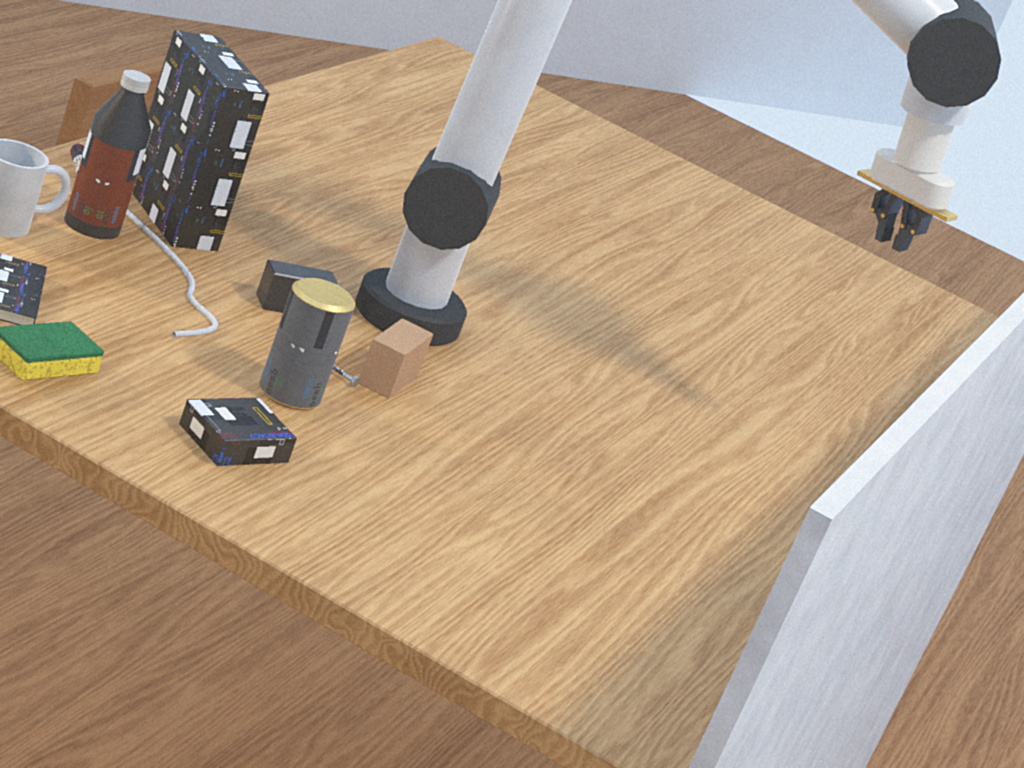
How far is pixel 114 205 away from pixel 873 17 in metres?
0.84

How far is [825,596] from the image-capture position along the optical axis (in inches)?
82.46

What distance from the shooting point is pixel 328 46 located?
6.21 metres

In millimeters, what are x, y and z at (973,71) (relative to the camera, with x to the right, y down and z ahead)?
(476, -322, 2443)

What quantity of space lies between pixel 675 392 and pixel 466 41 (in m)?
3.83

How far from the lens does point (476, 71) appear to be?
2551 millimetres

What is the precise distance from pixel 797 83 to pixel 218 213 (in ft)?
15.52

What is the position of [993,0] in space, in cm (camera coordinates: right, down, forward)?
(150.4, -119.8, 739.7)

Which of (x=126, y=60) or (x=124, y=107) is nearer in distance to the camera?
(x=124, y=107)

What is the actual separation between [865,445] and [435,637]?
0.90 metres

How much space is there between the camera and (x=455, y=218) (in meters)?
2.59

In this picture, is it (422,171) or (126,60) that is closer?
(422,171)

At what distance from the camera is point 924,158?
8.250 feet

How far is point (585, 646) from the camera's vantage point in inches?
86.14

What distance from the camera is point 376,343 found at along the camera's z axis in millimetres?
2486

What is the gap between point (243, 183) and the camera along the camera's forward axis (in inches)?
113.64

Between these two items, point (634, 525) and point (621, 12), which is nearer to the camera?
point (634, 525)

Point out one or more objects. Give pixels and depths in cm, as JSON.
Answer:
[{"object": "can", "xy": [306, 343], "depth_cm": 236.7}, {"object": "box", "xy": [237, 431], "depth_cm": 225.6}]
